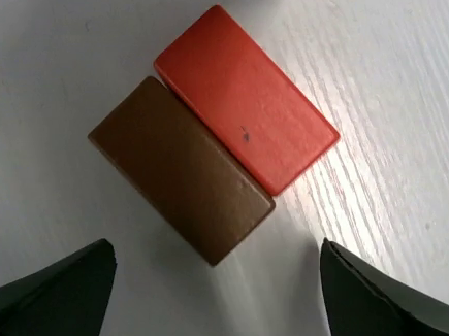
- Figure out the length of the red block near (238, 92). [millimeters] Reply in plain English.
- The actual length of the red block near (238, 92) is close to 58 mm.
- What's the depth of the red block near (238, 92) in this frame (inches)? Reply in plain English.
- The red block near (238, 92) sits 5 in from the camera.
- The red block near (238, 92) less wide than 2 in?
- yes
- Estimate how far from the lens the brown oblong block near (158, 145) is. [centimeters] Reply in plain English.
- From the lens, the brown oblong block near (158, 145) is about 13 cm away.
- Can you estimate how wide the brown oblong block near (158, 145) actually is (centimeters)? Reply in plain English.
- The real-world width of the brown oblong block near (158, 145) is close to 3 cm.
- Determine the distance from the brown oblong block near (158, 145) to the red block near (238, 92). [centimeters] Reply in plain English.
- The 3D distance between the brown oblong block near (158, 145) and the red block near (238, 92) comes to 3 cm.
